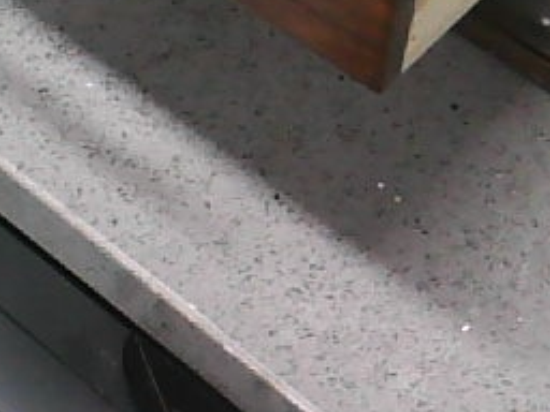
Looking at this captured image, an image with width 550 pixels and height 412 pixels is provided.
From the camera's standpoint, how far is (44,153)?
401 millimetres

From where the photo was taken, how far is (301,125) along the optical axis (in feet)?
1.36

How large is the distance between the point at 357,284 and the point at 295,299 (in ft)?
0.08

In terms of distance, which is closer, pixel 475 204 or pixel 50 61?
pixel 475 204

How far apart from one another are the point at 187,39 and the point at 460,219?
5.36 inches

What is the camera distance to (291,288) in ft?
1.22

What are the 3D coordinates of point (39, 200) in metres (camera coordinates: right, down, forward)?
(-0.089, -0.002, 0.396)

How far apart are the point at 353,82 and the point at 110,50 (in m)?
0.10

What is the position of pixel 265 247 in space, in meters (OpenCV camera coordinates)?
(-0.004, 0.015, 0.382)

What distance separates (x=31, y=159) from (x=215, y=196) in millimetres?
72

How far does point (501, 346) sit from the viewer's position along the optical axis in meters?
0.36

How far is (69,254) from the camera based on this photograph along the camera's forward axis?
40.9 centimetres

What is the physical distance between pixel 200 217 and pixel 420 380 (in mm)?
99

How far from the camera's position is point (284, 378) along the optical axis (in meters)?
0.35

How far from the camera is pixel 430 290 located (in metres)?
0.37

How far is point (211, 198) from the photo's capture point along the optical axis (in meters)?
0.39

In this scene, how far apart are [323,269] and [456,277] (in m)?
0.05

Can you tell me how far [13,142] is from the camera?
0.40m

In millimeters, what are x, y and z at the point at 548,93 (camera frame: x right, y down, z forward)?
(110, -45, 431)
